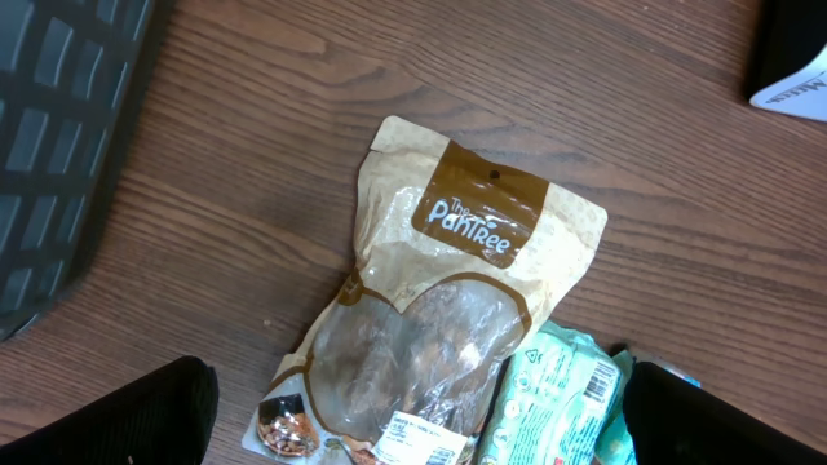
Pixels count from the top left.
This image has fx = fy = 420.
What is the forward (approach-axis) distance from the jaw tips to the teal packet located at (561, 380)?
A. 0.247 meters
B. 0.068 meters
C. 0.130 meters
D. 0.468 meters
C

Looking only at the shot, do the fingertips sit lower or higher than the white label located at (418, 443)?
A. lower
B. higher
B

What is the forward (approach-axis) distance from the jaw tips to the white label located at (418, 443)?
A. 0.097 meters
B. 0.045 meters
A

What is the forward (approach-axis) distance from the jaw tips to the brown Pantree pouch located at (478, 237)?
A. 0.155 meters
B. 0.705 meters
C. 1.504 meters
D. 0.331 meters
A

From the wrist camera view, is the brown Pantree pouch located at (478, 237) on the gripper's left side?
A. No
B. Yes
A

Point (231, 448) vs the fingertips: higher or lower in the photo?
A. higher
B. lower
B

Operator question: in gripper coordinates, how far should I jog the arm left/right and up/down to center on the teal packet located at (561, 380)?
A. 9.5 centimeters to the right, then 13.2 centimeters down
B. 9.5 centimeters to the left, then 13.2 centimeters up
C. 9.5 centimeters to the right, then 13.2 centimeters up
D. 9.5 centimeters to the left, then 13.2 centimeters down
A

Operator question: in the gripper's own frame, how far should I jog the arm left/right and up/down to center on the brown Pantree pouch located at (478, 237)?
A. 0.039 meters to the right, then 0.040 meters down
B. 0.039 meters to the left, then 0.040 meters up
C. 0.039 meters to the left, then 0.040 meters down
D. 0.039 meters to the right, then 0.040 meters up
A

